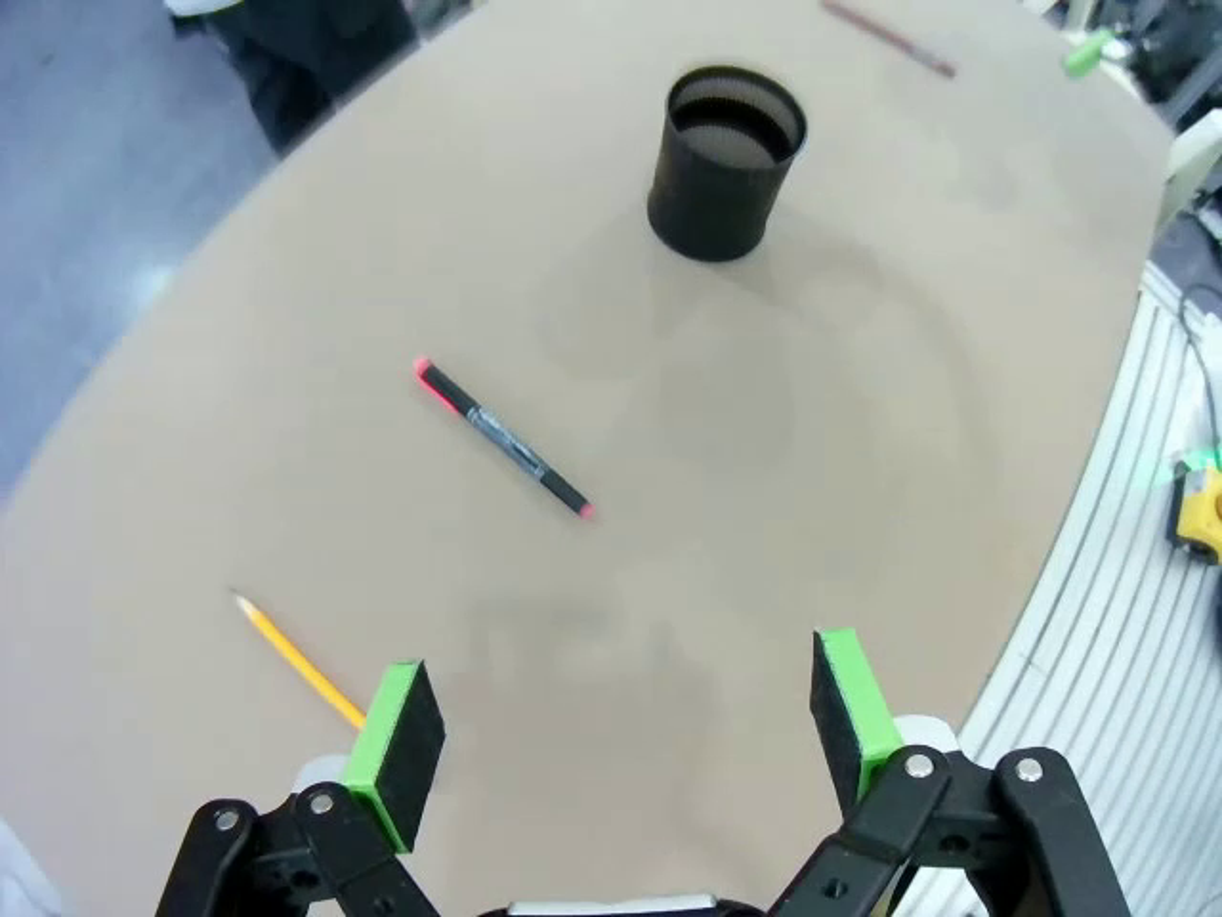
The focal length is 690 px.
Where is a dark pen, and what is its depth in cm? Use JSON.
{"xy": [434, 381], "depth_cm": 39.9}
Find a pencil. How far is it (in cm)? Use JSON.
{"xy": [346, 705], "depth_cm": 35.4}
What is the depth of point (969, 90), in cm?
50.8
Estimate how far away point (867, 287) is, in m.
0.445
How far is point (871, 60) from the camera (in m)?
0.504
